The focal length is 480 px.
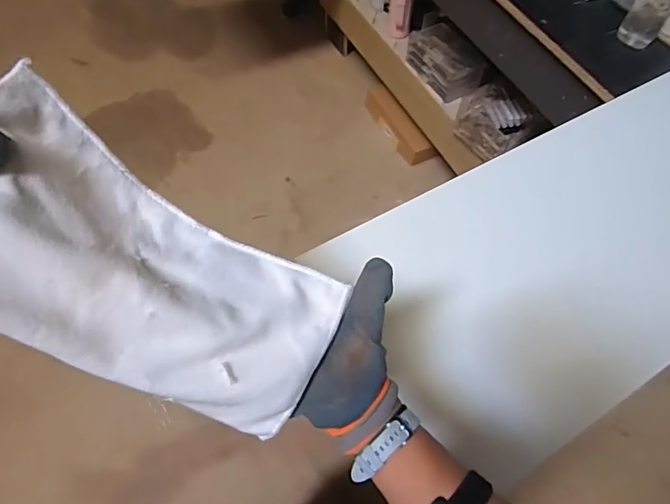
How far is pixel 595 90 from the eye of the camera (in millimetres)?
903

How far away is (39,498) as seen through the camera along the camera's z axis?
1.370 meters

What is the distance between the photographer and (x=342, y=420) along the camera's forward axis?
0.376 m

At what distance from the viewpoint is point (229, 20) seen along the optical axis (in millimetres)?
2149

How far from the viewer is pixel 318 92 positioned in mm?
1915

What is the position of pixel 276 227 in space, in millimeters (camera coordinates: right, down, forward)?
(-208, -89, 1714)

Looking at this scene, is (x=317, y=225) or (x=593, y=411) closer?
(x=593, y=411)

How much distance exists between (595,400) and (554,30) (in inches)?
30.52

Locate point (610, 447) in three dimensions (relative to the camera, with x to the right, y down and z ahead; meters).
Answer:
(0.849, 0.601, 1.449)

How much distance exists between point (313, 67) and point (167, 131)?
651 mm

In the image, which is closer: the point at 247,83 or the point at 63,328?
the point at 63,328

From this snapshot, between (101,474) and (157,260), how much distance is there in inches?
51.22

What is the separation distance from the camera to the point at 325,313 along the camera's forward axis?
385 mm

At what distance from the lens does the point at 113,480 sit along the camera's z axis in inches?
53.71

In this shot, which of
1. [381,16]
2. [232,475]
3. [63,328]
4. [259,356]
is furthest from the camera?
[381,16]

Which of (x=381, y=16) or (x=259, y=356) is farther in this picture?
(x=381, y=16)

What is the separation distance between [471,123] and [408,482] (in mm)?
1176

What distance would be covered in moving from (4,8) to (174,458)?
6.536 ft

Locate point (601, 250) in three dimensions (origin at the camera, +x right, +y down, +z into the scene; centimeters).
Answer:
(48.1, -0.3, 84.1)

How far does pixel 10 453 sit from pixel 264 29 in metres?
1.812

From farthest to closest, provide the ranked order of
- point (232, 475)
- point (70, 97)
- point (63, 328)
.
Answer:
point (70, 97) → point (232, 475) → point (63, 328)

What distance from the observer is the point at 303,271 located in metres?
0.392

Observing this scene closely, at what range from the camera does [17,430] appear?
54.55 inches
